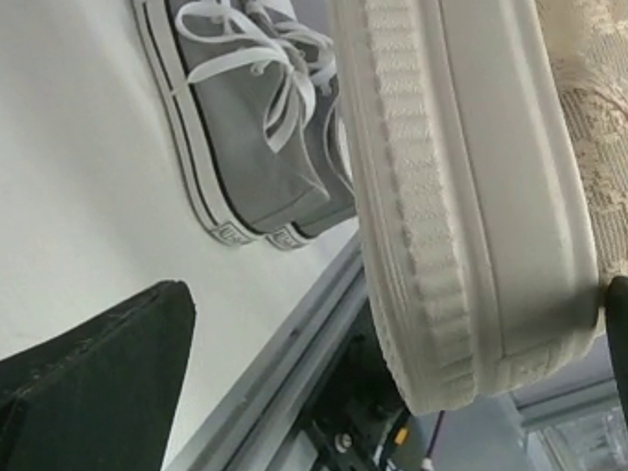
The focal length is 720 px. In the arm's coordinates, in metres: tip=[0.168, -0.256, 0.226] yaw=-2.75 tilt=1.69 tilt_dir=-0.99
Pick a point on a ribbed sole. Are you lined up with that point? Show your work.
Ribbed sole: pixel (481, 269)
Spot straight below the gripper: (395, 297)
Error right in the picture ≈ -0.002 m
Error up in the picture ≈ -0.006 m, ignoring height (the point only appears above the landing spot because of the viewpoint)
Picture right, in the arm's axes = (cos(yaw), sin(yaw)) = (cos(-2.75), sin(-2.75)) = (-0.924, -0.382)
Picture up, in the arm's axes = (-sin(yaw), cos(yaw)) = (0.382, -0.924)
Move = error right × picture right + error up × picture up = -0.002 × (-0.924, -0.382) + (-0.006) × (0.382, -0.924) = (0.000, 0.006) m
Target = tip + move = (0.168, -0.256) + (0.000, 0.006) = (0.168, -0.250) m
Length of the move = √(0.000² + 0.006²) = 0.006 m
Lined up (within 0.02 m)? 0.006 < 0.02, so yes
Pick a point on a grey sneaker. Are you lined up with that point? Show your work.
Grey sneaker: pixel (236, 89)
Spot straight below the gripper: (395, 297)
Error right in the picture ≈ 0.046 m, ignoring height (the point only appears left of the landing spot because of the viewpoint)
Error up in the picture ≈ 0.323 m
Picture right, in the arm's axes = (cos(yaw), sin(yaw)) = (cos(-2.75), sin(-2.75)) = (-0.924, -0.382)
Picture up, in the arm's axes = (-sin(yaw), cos(yaw)) = (0.382, -0.924)
Move = error right × picture right + error up × picture up = 0.046 × (-0.924, -0.382) + 0.323 × (0.382, -0.924) = (0.081, -0.316) m
Target = tip + move = (0.168, -0.256) + (0.081, -0.316) = (0.249, -0.572) m
Length of the move = √(0.081² + (-0.316)²) = 0.326 m
Lined up (within 0.02 m)? 0.326 ≥ 0.02, so no
